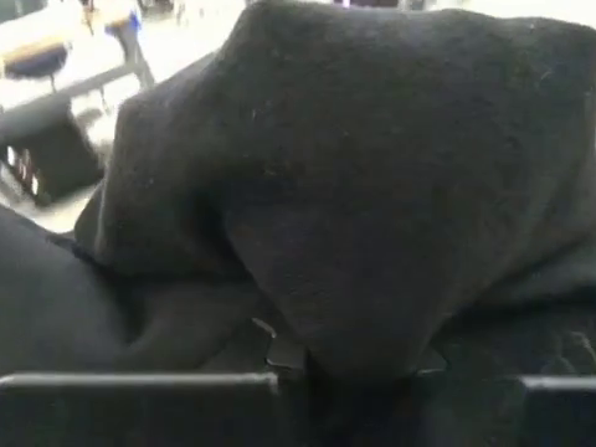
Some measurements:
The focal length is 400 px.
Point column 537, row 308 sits 8.7 centimeters from the camera.
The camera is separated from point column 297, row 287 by 7.6 centimeters.
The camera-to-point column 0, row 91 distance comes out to 245.1 centimeters.
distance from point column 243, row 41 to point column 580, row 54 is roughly 6.5 centimeters
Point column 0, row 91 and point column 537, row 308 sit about 313.9 centimeters from each other.
